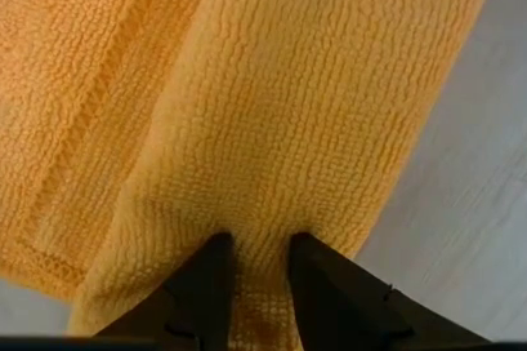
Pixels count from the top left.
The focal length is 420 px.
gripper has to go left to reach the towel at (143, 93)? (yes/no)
yes
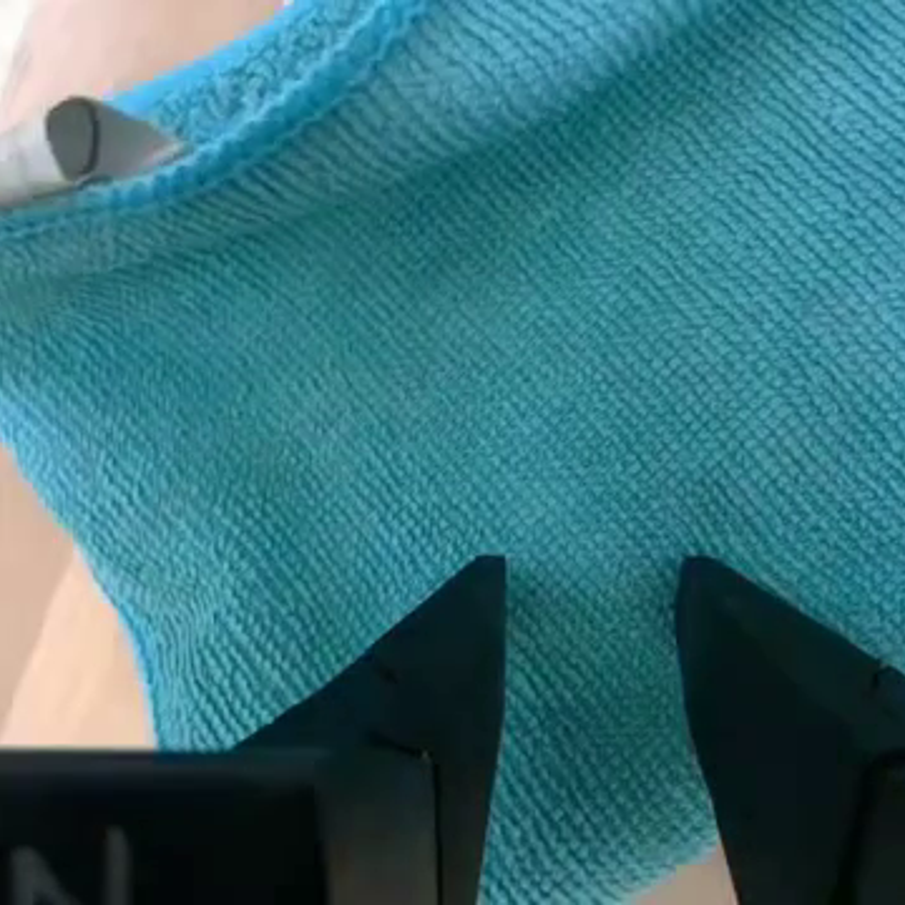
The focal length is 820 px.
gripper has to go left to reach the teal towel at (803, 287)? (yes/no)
no
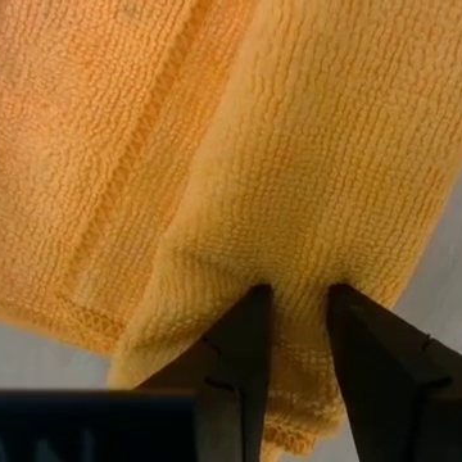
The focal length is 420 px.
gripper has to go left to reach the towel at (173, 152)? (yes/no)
yes
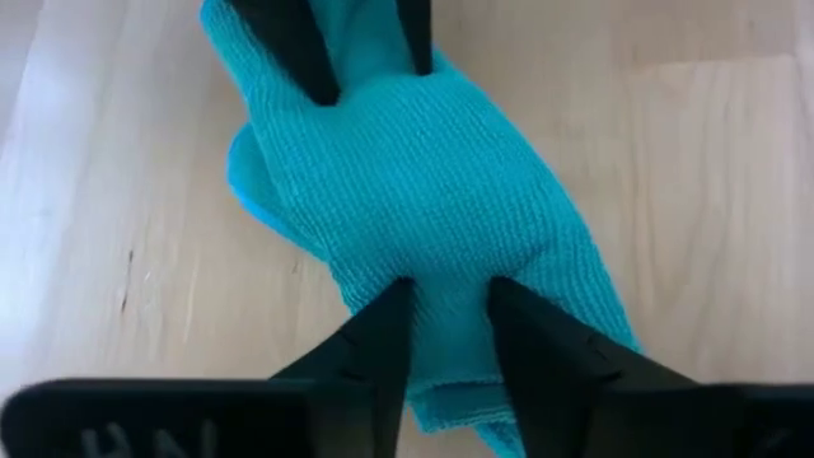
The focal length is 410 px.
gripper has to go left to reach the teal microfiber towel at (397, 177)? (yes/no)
yes
